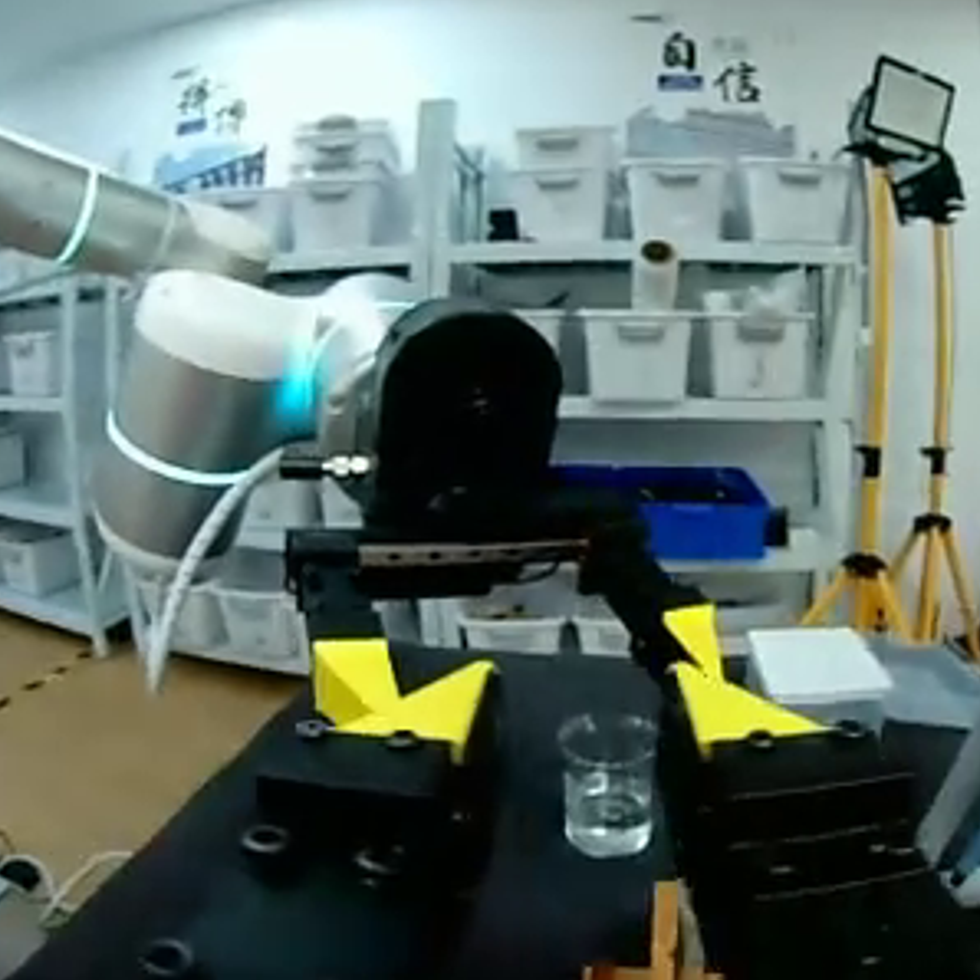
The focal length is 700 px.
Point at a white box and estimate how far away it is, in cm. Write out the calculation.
Position in the image: (633, 350)
Edge pixels: (591, 354), (686, 360)
Size in pixels = sqrt((686 - 591)^2 + (360 - 354)^2) = 95 px
Real size ≈ 24.2 cm
Depth = focal length * real size / size in pixels = 700 * 24.2 / 95 = 178.3 cm
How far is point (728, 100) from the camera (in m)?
2.241
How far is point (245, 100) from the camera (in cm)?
237.0
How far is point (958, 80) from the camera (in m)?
2.159
